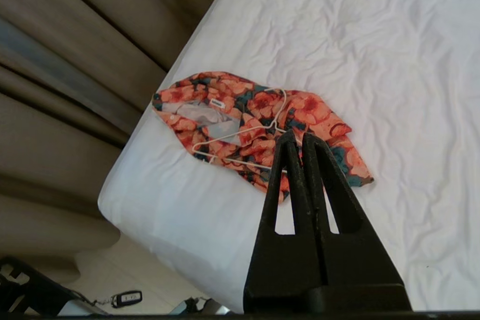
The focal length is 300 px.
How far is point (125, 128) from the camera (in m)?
1.252
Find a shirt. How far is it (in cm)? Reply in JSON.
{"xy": [257, 124], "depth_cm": 78.9}
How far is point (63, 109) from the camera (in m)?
1.024
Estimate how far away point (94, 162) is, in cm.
131.5
